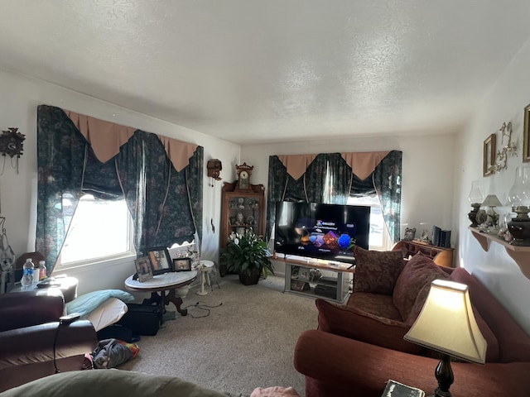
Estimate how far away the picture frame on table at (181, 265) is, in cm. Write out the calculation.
Endpoints: (173, 264), (191, 264)
Actual size ≈ 23.2 cm
Size in the image = 191 − 173 = 18 px
Focal length ≈ 270 px
Distance = focal length × actual size ÷ size in the image = 270 × 23.2 ÷ 18 = 348.0 cm
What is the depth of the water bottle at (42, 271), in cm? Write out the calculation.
Endpoints: (42, 260), (42, 280)
Actual size ≈ 17.2 cm
Size in the image = 280 − 260 = 20 px
Distance = focal length × actual size ÷ size in the image = 270 × 17.2 ÷ 20 = 232.2 cm
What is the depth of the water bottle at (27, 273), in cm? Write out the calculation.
Endpoints: (29, 258), (26, 288)
Actual size ≈ 24.2 cm
Size in the image = √((29 − 26)² + (288 − 258)²) = 30 px
Distance = focal length × actual size ÷ size in the image = 270 × 24.2 ÷ 30 = 217.8 cm
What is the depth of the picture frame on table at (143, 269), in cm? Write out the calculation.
Endpoints: (141, 256), (145, 281)
Actual size ≈ 28.0 cm
Size in the image = √((145 − 141)² + (281 − 256)²) = 25 px
Distance = focal length × actual size ÷ size in the image = 270 × 28.0 ÷ 25 = 302.4 cm
